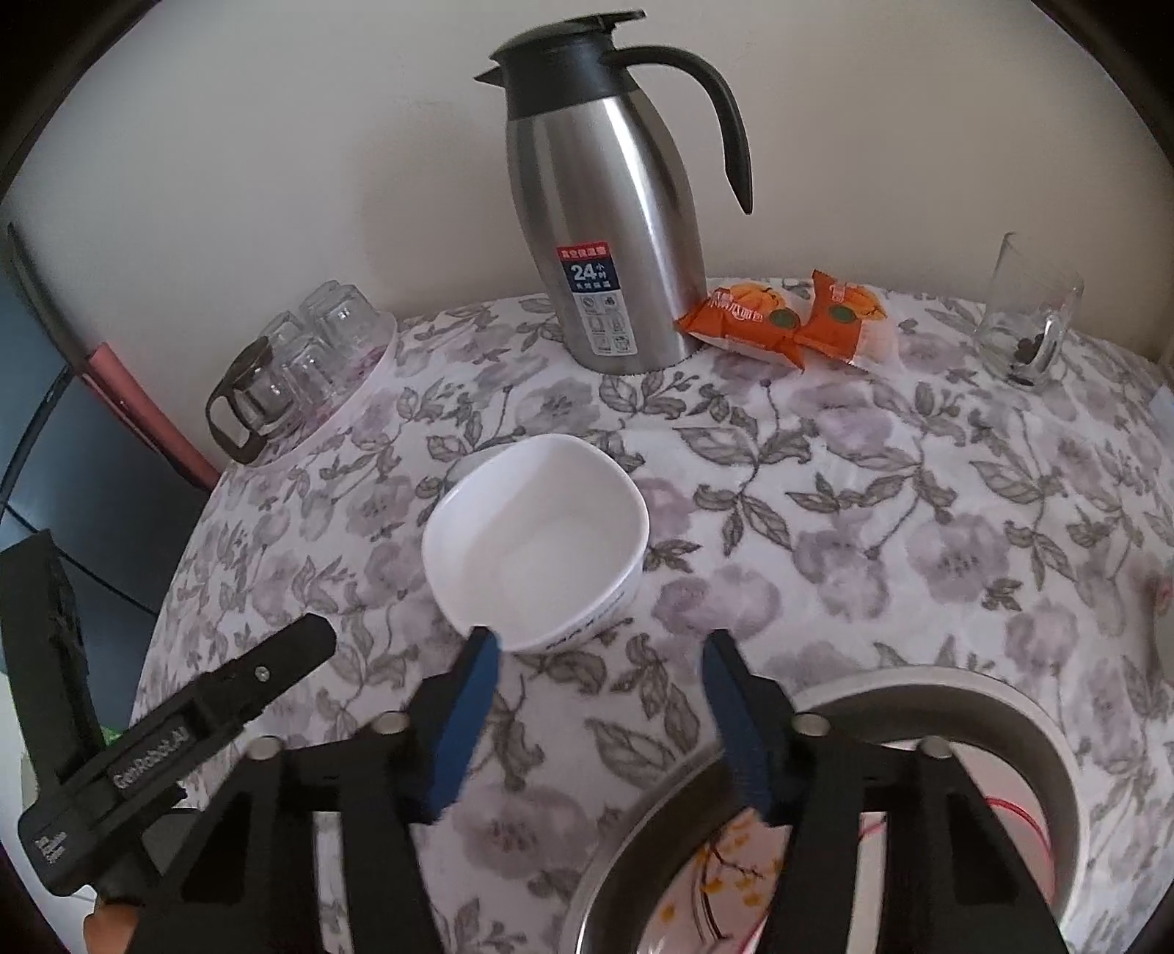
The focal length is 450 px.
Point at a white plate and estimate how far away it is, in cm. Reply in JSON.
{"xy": [723, 874], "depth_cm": 13.0}
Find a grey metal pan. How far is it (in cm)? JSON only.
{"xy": [954, 709], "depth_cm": 12.1}
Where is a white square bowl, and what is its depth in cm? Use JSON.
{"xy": [540, 540], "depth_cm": 28.2}
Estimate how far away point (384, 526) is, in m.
0.327
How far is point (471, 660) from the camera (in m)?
0.100
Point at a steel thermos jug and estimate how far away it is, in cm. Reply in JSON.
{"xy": [617, 221], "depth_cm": 24.2}
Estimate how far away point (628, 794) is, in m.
0.192
